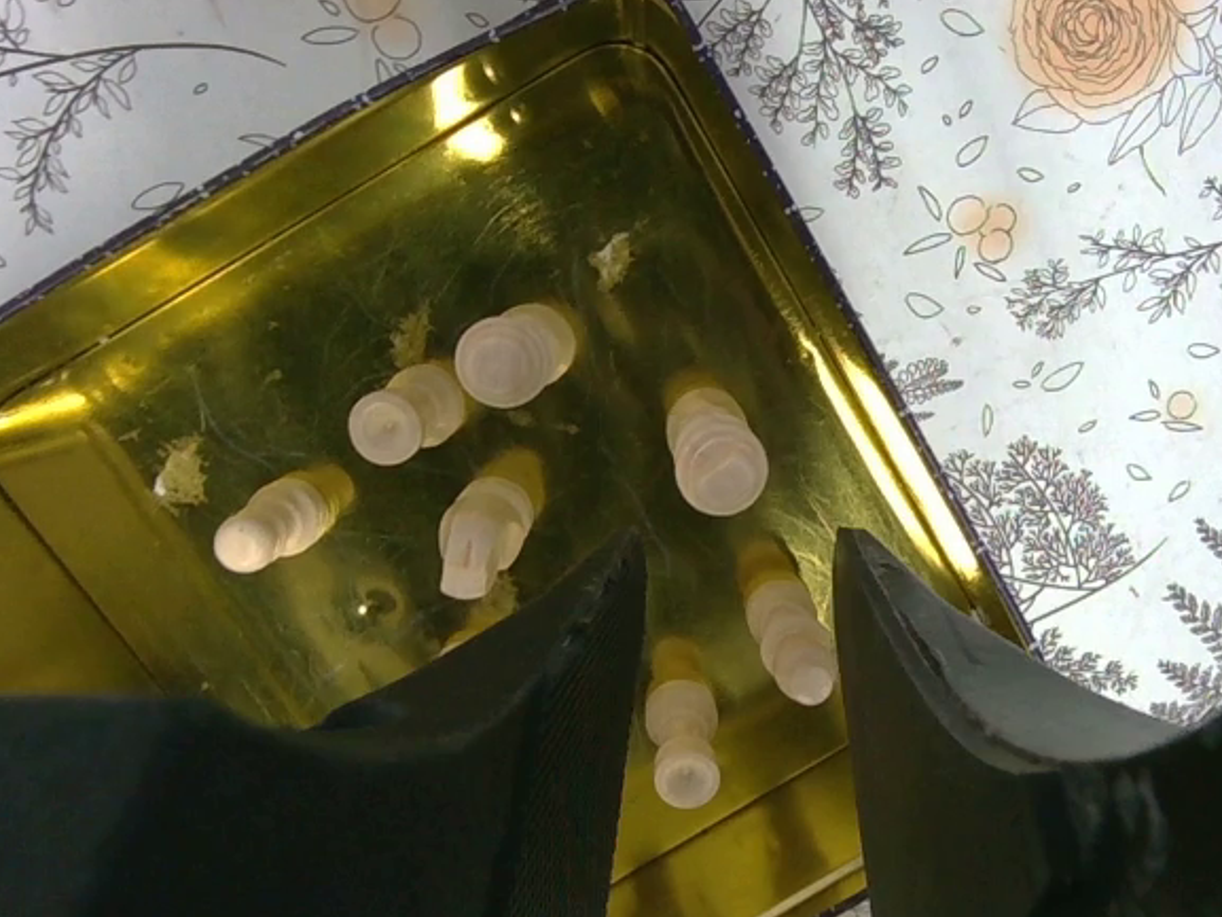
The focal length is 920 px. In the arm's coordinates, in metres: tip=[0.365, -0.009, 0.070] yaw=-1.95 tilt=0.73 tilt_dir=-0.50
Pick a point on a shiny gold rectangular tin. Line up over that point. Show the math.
Shiny gold rectangular tin: at (47, 469)
Going straight down, the gripper lands at: (733, 528)
Error right in the image ≈ -0.144 m
Error up in the image ≈ 0.005 m
Image right, in the arm's axes = (cos(yaw), sin(yaw)) = (cos(-1.95), sin(-1.95)) = (-0.370, -0.929)
Image up, in the arm's axes = (-sin(yaw), cos(yaw)) = (0.929, -0.370)
Move = error right * image right + error up * image up = -0.144 * (-0.370, -0.929) + 0.005 * (0.929, -0.370) = (0.058, 0.132) m
New position = tip + move = (0.365, -0.009) + (0.058, 0.132) = (0.423, 0.123) m
Length of the move = sqrt(0.058^2 + 0.132^2) = 0.144 m
Lined up before moving (within 0.02 m)? 0.144 >= 0.02, so no
